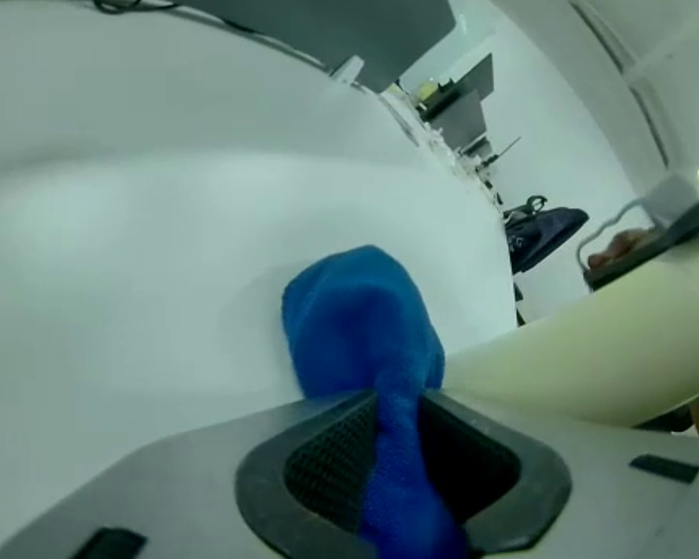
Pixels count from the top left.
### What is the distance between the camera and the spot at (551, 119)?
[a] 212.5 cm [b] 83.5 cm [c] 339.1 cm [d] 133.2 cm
a

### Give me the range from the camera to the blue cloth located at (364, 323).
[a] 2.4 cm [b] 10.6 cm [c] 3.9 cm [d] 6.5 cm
b

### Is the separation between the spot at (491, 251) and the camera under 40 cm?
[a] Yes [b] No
b

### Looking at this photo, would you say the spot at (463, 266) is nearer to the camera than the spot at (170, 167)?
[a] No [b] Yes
a

